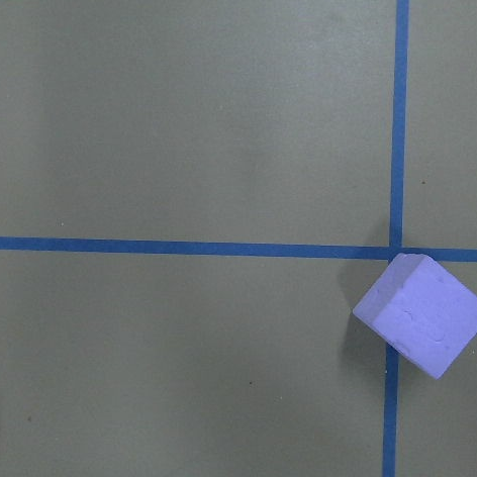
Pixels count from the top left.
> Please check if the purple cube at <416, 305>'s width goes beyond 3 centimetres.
Yes.
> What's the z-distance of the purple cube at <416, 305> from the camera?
30.7 centimetres.
